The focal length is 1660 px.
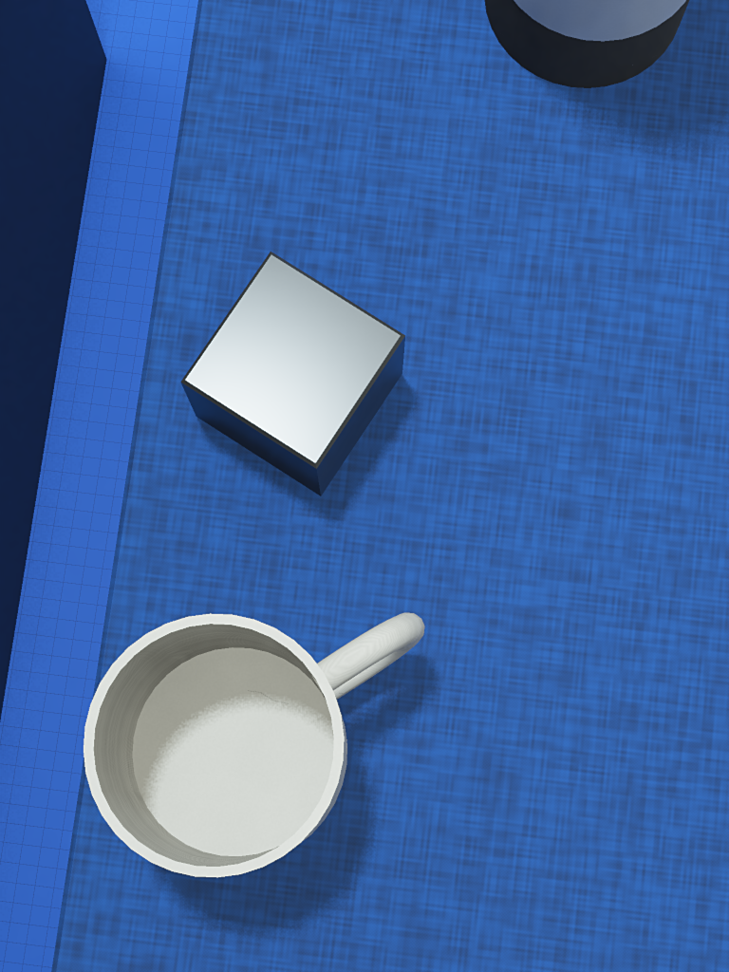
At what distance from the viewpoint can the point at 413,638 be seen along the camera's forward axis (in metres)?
0.524

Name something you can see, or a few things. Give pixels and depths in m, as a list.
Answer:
- mug (226, 738): 0.577 m

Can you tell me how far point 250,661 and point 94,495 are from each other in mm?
998

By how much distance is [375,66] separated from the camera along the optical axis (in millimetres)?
627

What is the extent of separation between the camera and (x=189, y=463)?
599 mm

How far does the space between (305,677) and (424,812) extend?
0.062m

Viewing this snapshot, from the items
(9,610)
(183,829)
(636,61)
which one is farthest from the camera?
(9,610)

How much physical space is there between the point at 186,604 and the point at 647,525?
16.7cm

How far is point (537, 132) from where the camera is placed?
2.040 ft

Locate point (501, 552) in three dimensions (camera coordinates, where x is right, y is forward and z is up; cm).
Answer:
(4.9, 59.3, -2.4)

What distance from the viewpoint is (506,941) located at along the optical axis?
1.865ft

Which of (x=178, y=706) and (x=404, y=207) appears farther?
(x=404, y=207)

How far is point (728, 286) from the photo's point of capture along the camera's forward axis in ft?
2.004

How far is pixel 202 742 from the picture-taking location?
1.893 ft

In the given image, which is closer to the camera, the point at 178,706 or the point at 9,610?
the point at 178,706

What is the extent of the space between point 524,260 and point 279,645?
0.606 ft

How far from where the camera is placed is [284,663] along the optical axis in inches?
22.91

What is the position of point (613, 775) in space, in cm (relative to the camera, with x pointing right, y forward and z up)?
(8.7, 57.9, -10.1)
